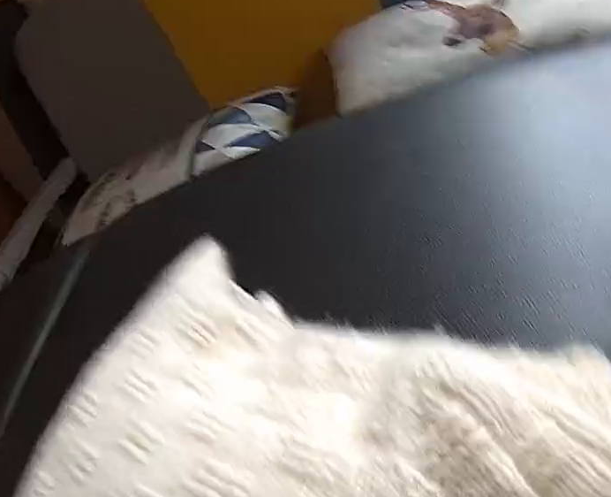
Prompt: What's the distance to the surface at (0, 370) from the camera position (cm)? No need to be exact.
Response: Approx. 48 centimeters.

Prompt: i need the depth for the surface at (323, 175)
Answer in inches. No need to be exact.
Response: Approx. 16 inches.

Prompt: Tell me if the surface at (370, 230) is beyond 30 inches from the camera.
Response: No.

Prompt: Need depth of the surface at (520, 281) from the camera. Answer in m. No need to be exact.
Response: Approx. 0.23 meters.

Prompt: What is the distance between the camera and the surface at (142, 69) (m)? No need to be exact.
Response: Approx. 1.01 meters.

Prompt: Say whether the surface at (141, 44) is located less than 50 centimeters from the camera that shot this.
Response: No.

